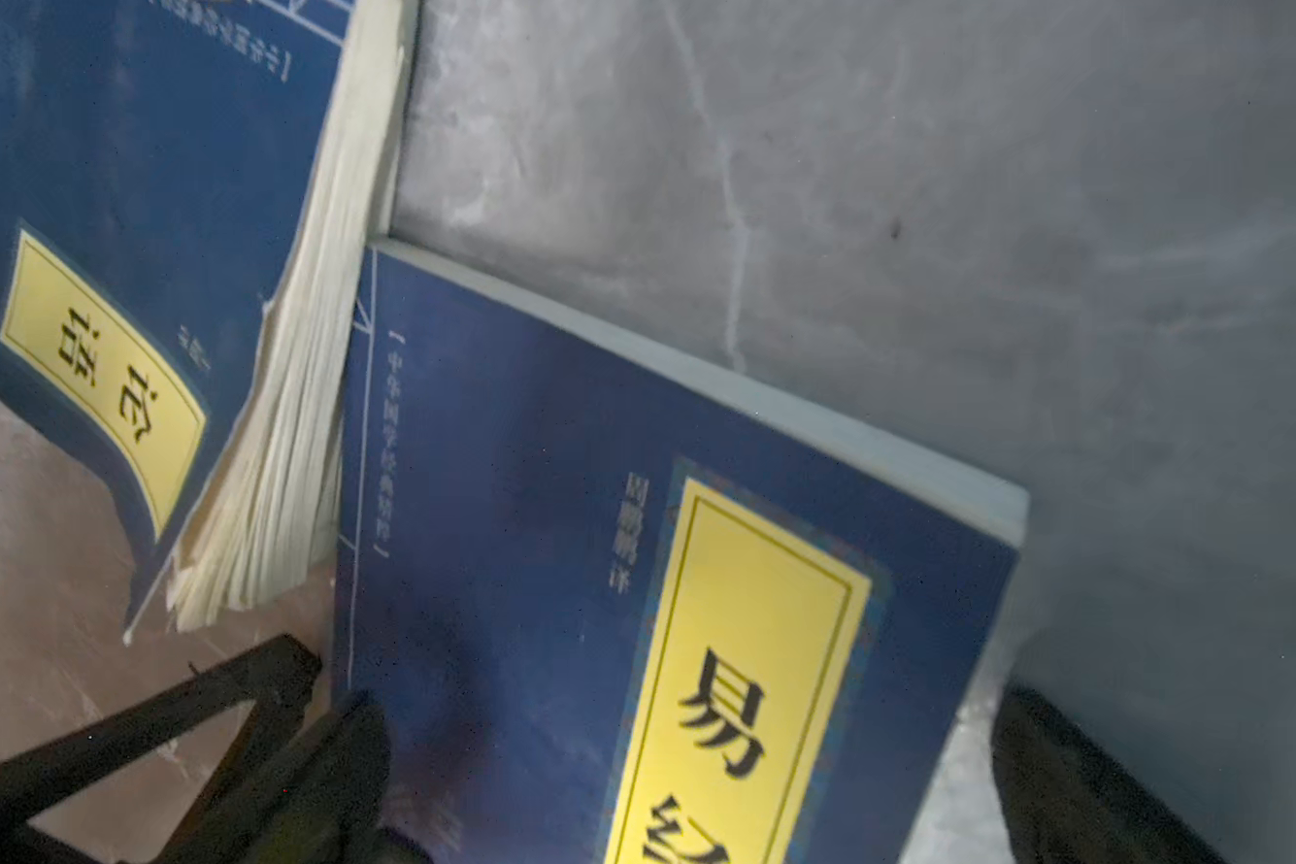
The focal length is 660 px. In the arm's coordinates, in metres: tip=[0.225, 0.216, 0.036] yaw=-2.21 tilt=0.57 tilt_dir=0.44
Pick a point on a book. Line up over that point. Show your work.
Book: pixel (673, 586)
Spot straight below the gripper: (712, 681)
Error right in the image ≈ -0.007 m
Error up in the image ≈ 0.013 m
Image right, in the arm's axes = (cos(yaw), sin(yaw)) = (cos(-2.21), sin(-2.21)) = (-0.597, -0.803)
Image up, in the arm's axes = (-sin(yaw), cos(yaw)) = (0.803, -0.597)
Move = error right × image right + error up × image up = -0.007 × (-0.597, -0.803) + 0.013 × (0.803, -0.597) = (0.015, -0.002) m
New position = tip + move = (0.225, 0.216) + (0.015, -0.002) = (0.240, 0.214) m
Length of the move = √(0.015² + (-0.002)²) = 0.015 m
Already lined up (within 0.02 m)? 0.015 < 0.02, so yes
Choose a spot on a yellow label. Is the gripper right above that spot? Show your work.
Yellow label: pixel (763, 603)
Spot straight below the gripper: (712, 681)
Error right in the image ≈ 0.008 m
Error up in the image ≈ 0.015 m
Image right, in the arm's axes = (cos(yaw), sin(yaw)) = (cos(-2.21), sin(-2.21)) = (-0.597, -0.803)
Image up, in the arm's axes = (-sin(yaw), cos(yaw)) = (0.803, -0.597)
Move = error right × image right + error up × image up = 0.008 × (-0.597, -0.803) + 0.015 × (0.803, -0.597) = (0.007, -0.015) m
New position = tip + move = (0.225, 0.216) + (0.007, -0.015) = (0.232, 0.201) m
Length of the move = √(0.007² + (-0.015)²) = 0.017 m
Lined up (within 0.02 m)? 0.017 < 0.02, so yes
